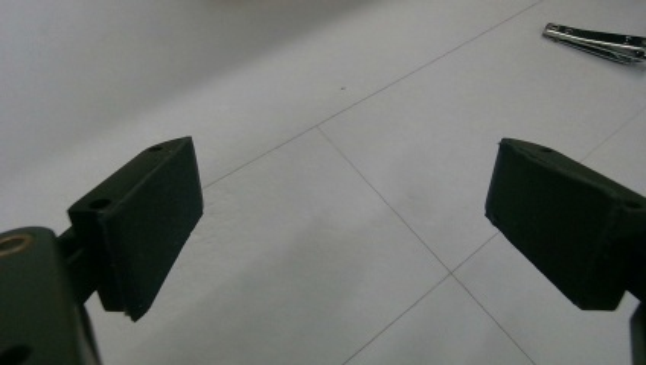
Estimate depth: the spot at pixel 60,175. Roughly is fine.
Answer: Roughly 15cm.
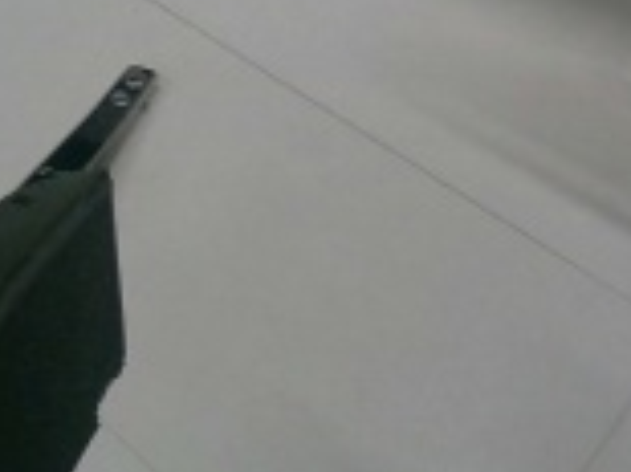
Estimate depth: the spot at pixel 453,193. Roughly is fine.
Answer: Roughly 21cm.
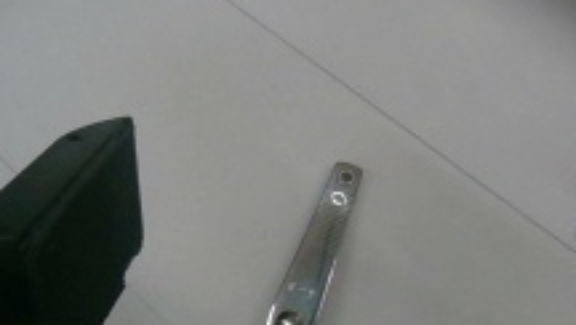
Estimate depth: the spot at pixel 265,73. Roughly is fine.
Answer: Roughly 20cm.
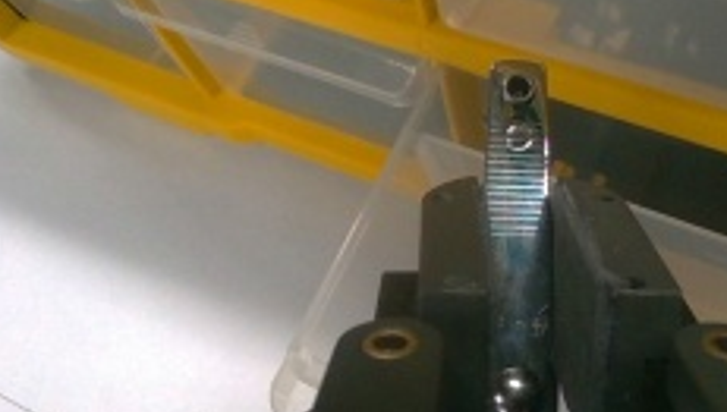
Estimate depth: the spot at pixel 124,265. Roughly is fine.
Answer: Roughly 31cm.
